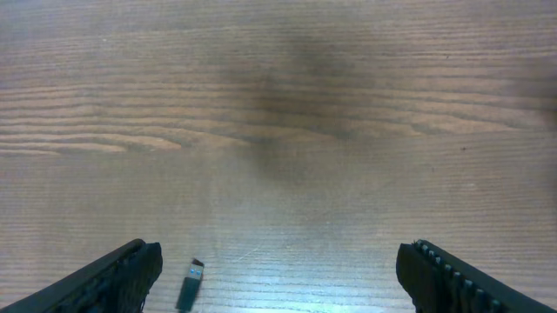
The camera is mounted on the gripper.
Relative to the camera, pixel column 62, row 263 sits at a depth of 284 mm.
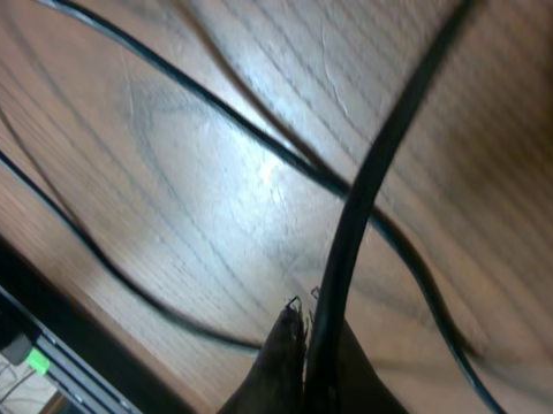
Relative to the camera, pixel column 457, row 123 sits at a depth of 121 mm.
